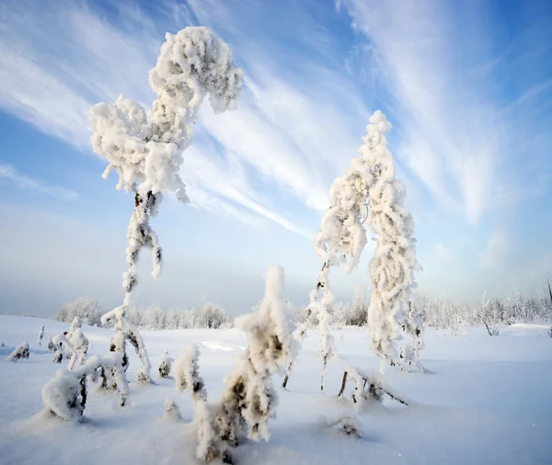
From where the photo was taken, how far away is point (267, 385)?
259 cm

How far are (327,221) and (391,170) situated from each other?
2035 mm

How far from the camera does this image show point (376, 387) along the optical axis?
5.07 metres

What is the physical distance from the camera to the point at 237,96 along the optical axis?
25.1 ft

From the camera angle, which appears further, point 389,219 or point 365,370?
point 389,219

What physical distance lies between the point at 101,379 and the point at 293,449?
4.24 metres

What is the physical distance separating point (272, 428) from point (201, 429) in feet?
4.13

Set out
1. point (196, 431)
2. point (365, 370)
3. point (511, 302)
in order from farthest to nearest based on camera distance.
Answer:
point (511, 302) > point (365, 370) > point (196, 431)

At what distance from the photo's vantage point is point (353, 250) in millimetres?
8031

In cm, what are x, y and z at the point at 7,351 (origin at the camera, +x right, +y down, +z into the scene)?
(-1034, 459, 1160)

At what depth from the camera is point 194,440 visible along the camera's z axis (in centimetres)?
284

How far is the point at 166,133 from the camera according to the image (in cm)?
704

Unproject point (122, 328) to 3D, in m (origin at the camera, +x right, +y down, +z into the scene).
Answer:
(-3.15, 1.98, 6.19)

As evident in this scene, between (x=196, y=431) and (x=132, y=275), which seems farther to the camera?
(x=132, y=275)

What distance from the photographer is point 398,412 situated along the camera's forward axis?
4863mm

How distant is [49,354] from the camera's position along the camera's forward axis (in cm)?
1330

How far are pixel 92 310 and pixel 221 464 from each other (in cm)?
5711

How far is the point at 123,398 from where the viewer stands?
14.5 ft

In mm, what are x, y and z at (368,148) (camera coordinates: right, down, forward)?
(2484, -2262, 8086)

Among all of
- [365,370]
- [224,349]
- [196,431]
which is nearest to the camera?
[196,431]

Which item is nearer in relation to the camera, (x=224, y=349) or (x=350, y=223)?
(x=350, y=223)

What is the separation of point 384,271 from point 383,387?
304 centimetres

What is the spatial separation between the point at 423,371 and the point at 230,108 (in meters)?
9.72
